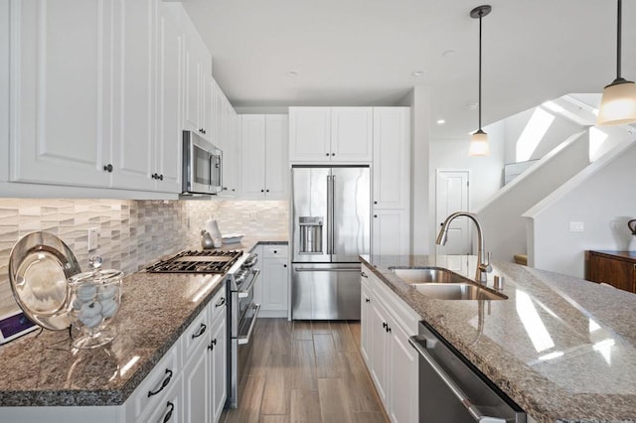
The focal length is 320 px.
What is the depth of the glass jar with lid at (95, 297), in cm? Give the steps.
Opposite edges: (97, 256), (94, 348)
Physical size ~ 29.1 cm
Size in pixels = sqrt((97 - 94)**2 + (348 - 256)**2) = 92 px
Distance = focal length * physical size / size in pixels = 320 * 29.1 / 92 = 101.2 cm
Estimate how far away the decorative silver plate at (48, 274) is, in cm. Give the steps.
Opposite edges: (43, 230), (43, 328)
Physical size ~ 34.8 cm
Size in pixels = 328 - 230 = 98 px
Distance = focal length * physical size / size in pixels = 320 * 34.8 / 98 = 113.6 cm
